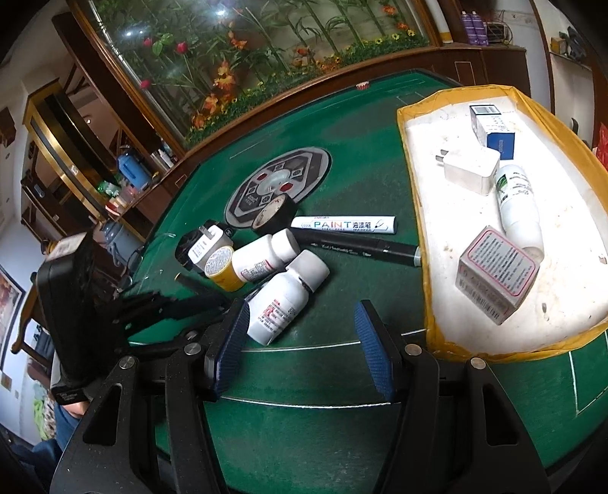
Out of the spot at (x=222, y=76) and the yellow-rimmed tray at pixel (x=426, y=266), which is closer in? The yellow-rimmed tray at pixel (x=426, y=266)
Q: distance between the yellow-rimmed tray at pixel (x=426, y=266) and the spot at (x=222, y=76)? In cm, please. Approximately 152.6 cm
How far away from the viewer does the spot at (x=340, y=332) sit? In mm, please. Approximately 163 mm
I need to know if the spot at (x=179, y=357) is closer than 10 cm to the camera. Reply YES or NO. YES
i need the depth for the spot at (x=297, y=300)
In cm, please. Approximately 17.4 cm
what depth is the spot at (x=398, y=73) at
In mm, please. Approximately 490 mm
